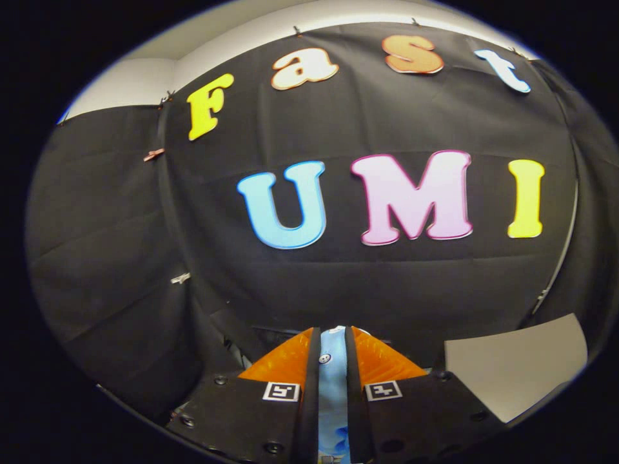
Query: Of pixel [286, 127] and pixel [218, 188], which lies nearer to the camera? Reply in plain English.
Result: Between pixel [286, 127] and pixel [218, 188], the lens is nearest to pixel [286, 127].
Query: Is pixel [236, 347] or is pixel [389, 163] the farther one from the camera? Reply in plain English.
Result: Of pixel [236, 347] and pixel [389, 163], the more distant from the viewpoint is pixel [236, 347].
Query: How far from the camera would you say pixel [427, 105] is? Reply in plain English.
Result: Along the camera's viewing axis, pixel [427, 105] is 43.4 cm out.
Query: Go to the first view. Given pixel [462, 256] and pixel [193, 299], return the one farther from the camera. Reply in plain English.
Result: Between pixel [193, 299] and pixel [462, 256], the one that lies farther from the camera is pixel [193, 299].
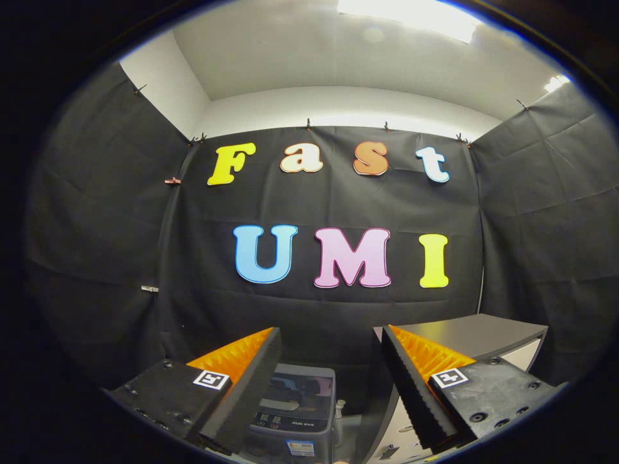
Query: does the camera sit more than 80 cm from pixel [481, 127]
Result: yes
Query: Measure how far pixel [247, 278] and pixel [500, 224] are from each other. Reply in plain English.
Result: Pixel [247, 278] and pixel [500, 224] are 132.8 cm apart.
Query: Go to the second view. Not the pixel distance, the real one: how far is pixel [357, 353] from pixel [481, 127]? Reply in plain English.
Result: The vector from pixel [357, 353] to pixel [481, 127] has a length of 335.4 cm.
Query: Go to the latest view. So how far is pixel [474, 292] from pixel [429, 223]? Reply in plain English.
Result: The real-world distance between pixel [474, 292] and pixel [429, 223] is approximately 49.1 cm.
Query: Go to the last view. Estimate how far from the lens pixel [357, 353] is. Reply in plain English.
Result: Seen from the camera, pixel [357, 353] lies at a depth of 76.8 cm.
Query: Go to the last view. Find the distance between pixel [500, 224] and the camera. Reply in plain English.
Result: The estimated depth of pixel [500, 224] from the camera is 77.9 cm.
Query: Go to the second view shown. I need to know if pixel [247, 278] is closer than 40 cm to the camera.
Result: no
